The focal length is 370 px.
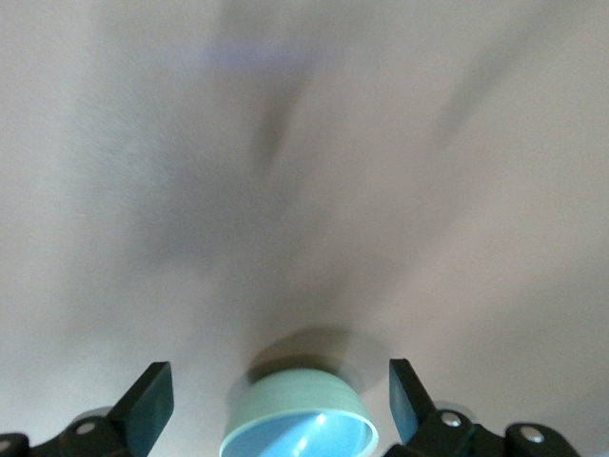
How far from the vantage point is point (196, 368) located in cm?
32.6

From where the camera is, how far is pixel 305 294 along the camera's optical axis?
285 millimetres

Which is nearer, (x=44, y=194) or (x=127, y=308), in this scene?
(x=44, y=194)

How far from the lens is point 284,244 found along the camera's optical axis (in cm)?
25.2

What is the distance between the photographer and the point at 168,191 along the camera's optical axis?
8.53 inches

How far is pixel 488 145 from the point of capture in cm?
22.3

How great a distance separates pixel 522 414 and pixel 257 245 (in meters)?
0.45

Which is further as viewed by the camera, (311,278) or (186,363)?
(186,363)

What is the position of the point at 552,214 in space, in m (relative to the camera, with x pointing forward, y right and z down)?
(0.266, 0.179, -0.011)

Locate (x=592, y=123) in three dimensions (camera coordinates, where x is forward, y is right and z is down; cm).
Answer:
(22.3, 17.5, -6.5)

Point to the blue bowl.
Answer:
(299, 446)

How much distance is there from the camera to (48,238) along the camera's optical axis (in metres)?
0.23

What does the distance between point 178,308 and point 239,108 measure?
0.16 m

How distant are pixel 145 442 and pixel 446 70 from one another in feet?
0.70

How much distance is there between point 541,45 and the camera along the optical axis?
0.19 m

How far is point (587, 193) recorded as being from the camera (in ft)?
0.84

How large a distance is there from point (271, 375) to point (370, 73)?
263mm

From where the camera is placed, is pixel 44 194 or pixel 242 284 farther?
pixel 242 284

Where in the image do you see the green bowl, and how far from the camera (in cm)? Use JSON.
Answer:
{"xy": [299, 398], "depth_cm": 29.7}
